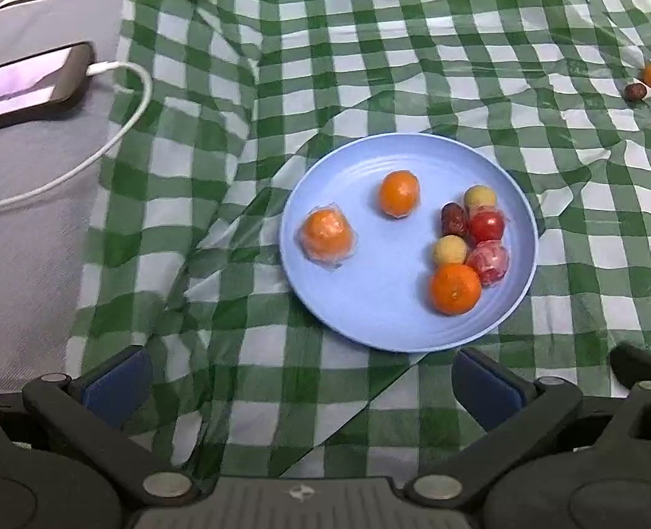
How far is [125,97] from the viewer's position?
1.011 ft

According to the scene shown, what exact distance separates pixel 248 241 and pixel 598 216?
0.985 ft

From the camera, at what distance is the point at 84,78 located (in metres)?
0.268

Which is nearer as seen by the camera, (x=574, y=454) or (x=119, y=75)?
(x=574, y=454)

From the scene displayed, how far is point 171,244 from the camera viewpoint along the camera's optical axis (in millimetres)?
275

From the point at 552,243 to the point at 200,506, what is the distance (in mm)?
354

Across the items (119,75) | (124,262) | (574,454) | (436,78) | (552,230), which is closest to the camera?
(574,454)

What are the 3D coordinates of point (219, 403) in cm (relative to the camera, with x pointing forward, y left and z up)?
(29.9, 7.1, -9.5)

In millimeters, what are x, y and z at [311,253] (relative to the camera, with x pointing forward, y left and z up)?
(344, 10, 8)

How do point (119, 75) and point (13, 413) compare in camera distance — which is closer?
point (13, 413)

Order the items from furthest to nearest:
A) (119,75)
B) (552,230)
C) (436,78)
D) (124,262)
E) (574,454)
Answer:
(436,78)
(552,230)
(119,75)
(124,262)
(574,454)

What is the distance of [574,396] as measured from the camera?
0.281 ft

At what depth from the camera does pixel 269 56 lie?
0.497m

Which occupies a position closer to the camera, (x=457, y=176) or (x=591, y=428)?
(x=591, y=428)

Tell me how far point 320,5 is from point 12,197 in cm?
45.8

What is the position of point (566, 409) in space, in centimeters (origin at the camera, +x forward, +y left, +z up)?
(8.0, -4.8, -3.0)

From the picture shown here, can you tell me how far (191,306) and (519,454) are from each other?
304mm

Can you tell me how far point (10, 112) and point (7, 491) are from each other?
29.7 cm

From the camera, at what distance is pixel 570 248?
33.9cm

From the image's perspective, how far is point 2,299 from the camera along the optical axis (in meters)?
0.206

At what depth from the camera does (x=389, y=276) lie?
0.345 metres

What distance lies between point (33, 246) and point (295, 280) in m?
0.177

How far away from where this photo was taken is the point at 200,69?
0.400 m
